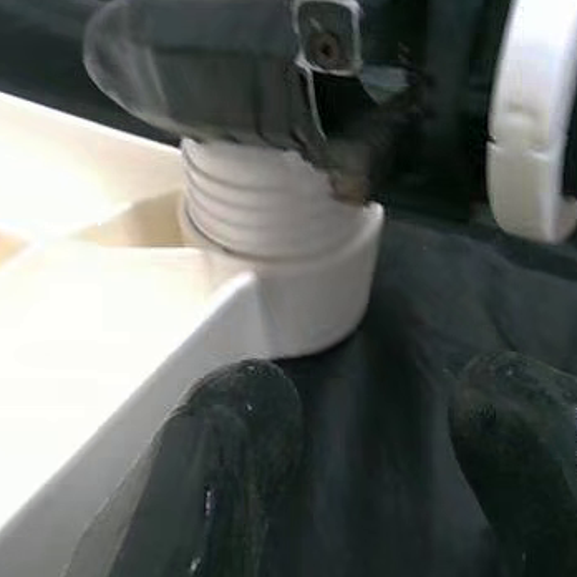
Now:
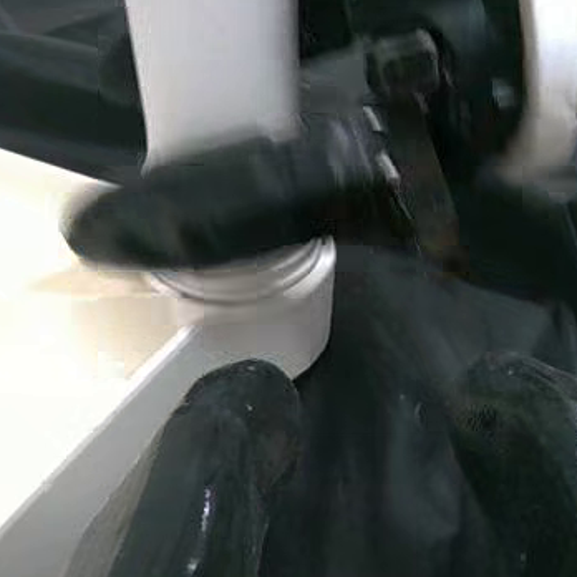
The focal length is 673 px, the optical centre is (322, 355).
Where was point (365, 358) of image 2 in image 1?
[406, 332]
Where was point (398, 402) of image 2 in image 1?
[442, 377]
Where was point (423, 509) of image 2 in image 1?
[472, 489]
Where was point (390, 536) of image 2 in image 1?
[438, 516]
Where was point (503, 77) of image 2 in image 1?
moved
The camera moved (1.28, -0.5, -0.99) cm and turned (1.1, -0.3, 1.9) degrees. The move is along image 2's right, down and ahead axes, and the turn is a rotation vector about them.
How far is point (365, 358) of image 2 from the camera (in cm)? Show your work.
Match in image 1: (406, 332)
Lens distortion: small
Without the rotation = (406, 332) rotated by (-1.1, 0.3, -1.9) degrees = (409, 342)
Disparity in x = 409 − 365 = 44 px
Pixels from centre = 409 − 322 = 87 px
Depth = (focal length × move right − pixels from centre × move ahead) / disparity = (673 × 1.28 − 87 × (-0.99)) / 44 = (861.44 − (-86.13)) / 44 = 947.57 / 44 = 21.5 cm
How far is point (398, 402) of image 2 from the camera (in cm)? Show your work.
Match in image 1: (442, 377)
Lens distortion: small
Without the rotation = (442, 377) rotated by (-1.1, 0.3, -1.9) degrees = (447, 386)
Disparity in x = 447 − 398 = 49 px
Pixels from centre = 447 − 322 = 125 px
Depth = (focal length × move right − pixels from centre × move ahead) / disparity = (673 × 1.28 − 125 × (-0.99)) / 49 = (861.44 − (-123.75)) / 49 = 985.19 / 49 = 20.1 cm
